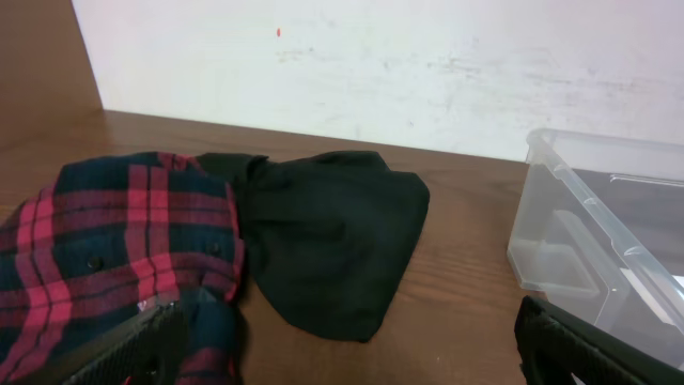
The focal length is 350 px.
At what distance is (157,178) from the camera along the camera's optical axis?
276 millimetres

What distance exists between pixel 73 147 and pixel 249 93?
28.1 cm

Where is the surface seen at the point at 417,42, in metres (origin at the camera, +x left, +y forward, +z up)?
(-0.110, 0.522, 0.228)

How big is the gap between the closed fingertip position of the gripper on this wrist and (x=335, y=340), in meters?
0.199

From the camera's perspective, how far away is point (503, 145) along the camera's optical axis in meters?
0.587

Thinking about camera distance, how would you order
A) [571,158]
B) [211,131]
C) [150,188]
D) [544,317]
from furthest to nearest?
[211,131] → [571,158] → [150,188] → [544,317]

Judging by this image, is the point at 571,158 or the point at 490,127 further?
the point at 490,127

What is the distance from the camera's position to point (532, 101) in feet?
1.773

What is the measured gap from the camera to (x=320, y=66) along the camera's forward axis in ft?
1.845

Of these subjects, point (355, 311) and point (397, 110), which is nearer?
point (355, 311)

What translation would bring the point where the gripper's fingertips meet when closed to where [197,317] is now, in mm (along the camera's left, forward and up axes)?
(96, 133, -48)

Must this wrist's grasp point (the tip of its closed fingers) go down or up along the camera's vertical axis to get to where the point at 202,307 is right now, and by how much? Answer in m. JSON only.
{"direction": "down", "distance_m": 0.044}

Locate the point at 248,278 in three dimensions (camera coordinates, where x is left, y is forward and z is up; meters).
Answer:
(0.089, 0.322, -0.079)

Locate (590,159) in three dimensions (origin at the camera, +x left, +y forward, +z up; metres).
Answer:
(-0.239, 0.334, 0.033)

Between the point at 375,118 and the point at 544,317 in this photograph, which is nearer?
the point at 544,317

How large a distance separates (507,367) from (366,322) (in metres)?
0.115

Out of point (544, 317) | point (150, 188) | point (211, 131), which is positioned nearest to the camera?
point (544, 317)

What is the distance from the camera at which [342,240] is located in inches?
12.43

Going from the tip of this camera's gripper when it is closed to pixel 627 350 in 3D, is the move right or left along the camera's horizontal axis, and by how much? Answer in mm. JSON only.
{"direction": "right", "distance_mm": 54}

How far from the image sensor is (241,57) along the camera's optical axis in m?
0.574

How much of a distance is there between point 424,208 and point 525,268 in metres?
0.118

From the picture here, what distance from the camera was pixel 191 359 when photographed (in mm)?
203

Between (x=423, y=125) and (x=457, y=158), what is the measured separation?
8.1 centimetres

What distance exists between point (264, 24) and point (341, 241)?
40.3cm

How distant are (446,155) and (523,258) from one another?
28.1cm

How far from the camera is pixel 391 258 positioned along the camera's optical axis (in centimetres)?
32.2

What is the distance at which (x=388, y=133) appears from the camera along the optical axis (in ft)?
1.983
